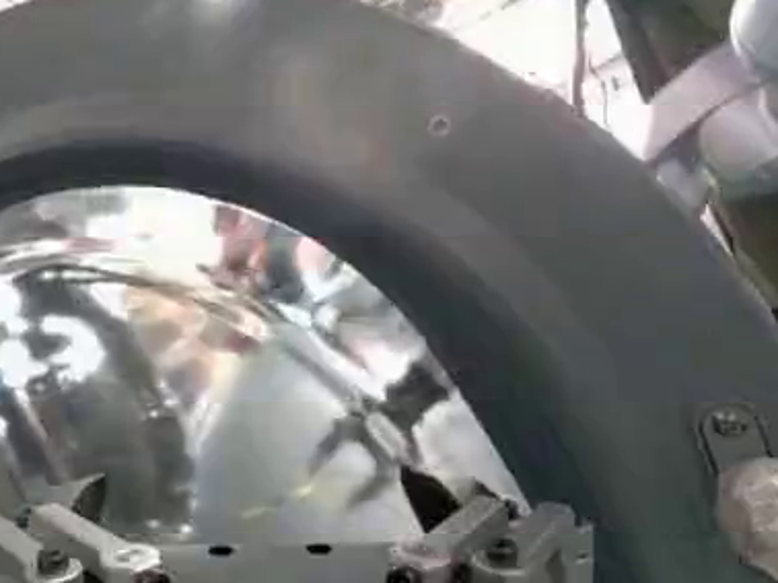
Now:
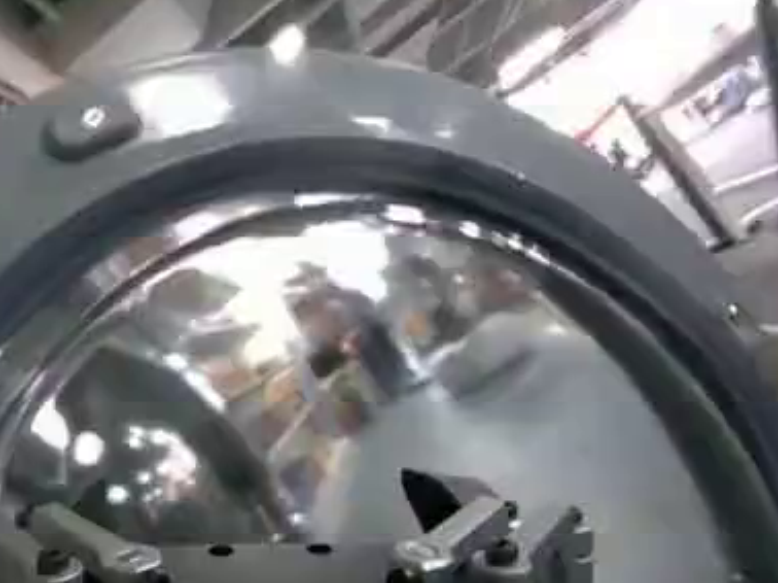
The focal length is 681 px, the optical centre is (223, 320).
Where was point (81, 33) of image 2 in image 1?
out of view
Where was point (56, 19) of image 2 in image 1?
out of view
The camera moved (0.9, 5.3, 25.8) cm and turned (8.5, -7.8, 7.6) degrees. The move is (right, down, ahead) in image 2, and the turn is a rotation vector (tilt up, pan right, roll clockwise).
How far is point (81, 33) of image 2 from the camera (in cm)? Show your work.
Same point in image 1: out of view, so can't triangulate
Depth by eye ≈ 490.1 cm
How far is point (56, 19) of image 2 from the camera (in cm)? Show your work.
Same point in image 1: out of view, so can't triangulate
Depth by eye ≈ 495.0 cm
